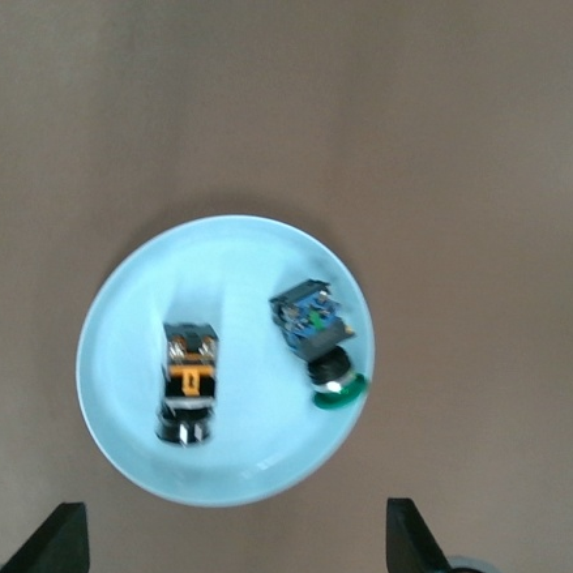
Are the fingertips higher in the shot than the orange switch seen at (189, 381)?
no
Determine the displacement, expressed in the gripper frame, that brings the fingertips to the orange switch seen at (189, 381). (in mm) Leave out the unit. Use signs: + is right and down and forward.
-36, -16, 123
